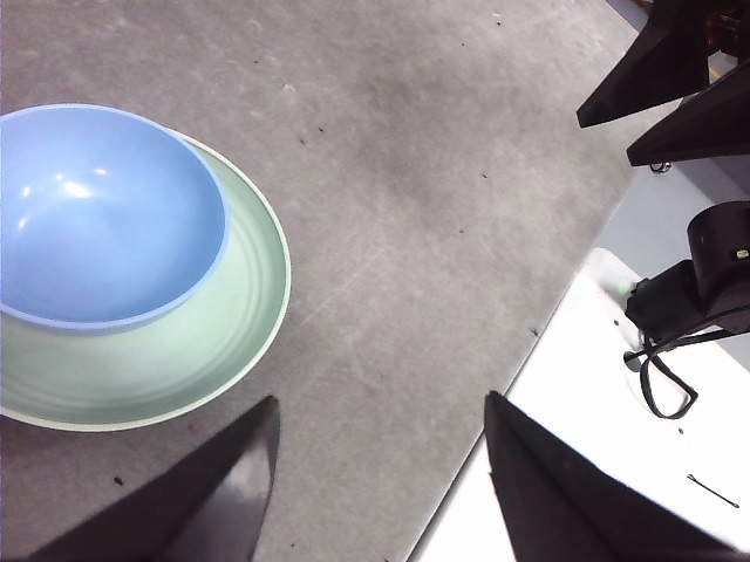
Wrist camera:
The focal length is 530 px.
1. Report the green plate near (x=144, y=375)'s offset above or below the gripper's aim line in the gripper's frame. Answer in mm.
79 millimeters down
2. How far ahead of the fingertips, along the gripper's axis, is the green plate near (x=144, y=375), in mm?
150 millimeters
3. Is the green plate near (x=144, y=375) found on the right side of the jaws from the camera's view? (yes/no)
no
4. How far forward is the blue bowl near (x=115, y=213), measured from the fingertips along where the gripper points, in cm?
19.5 centimeters
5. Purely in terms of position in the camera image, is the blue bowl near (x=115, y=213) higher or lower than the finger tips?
higher
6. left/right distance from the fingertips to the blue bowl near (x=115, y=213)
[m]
0.154 meters left
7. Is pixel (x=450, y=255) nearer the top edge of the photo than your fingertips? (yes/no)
yes
